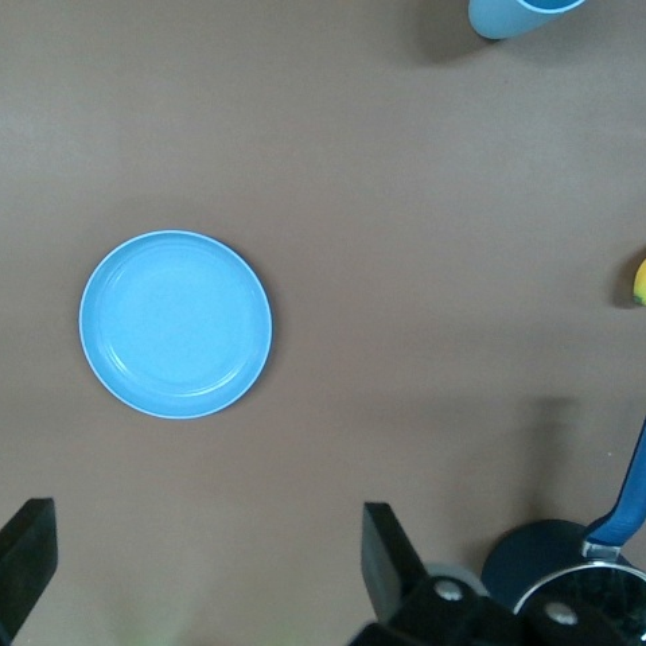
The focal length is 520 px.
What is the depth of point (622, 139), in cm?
50.1
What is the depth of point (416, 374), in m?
0.560
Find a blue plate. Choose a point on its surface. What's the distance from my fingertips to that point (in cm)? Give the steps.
Where the fingertips would meet: at (214, 514), depth ≈ 16.4 cm
Blue plate: at (174, 323), depth ≈ 55.5 cm
Forward = object depth − fingertip depth = 55.5 − 16.4 = 39.1 cm
Right of the fingertips ≈ -6.8 cm
Down from the fingertips ≈ -6.1 cm
Total distance = √(forward² + right² + down²) = √(39.1² + (-6.8)² + (-6.1)²) = 40.2 cm
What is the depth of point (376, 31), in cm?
48.9
